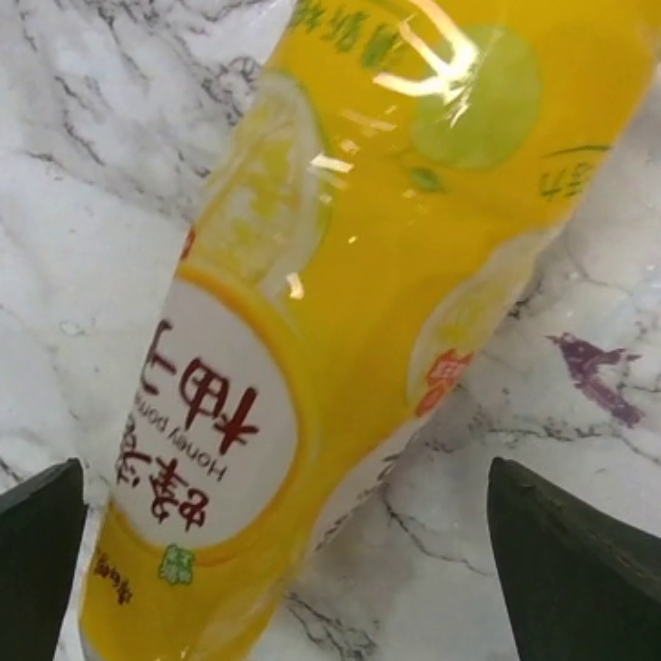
If the yellow bottle seen at (453, 89) were dragged vertically to the bottom of the photo, would the bottom-left quarter contain it? Answer: no
Suppose the yellow bottle seen at (453, 89) gets nudged to the left in the picture; would it end up more centred? Answer: yes
